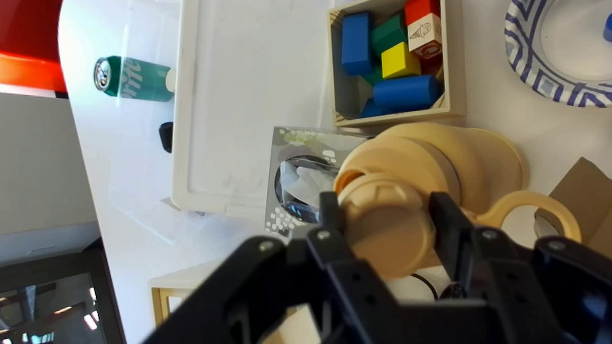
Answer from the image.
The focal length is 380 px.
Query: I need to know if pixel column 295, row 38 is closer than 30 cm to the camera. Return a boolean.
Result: False
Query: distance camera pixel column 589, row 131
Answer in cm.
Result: About 35.6 cm from the camera.
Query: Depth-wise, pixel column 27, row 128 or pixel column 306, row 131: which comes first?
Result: Pixel column 306, row 131 sits closer.
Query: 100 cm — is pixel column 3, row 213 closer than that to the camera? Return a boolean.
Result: False
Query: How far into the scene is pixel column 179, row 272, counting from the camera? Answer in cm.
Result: About 57.2 cm from the camera.
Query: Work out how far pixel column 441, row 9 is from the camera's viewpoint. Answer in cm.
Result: Roughly 36.7 cm from the viewpoint.
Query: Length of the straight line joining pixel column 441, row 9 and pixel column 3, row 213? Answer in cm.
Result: Looks like 252.5 cm.
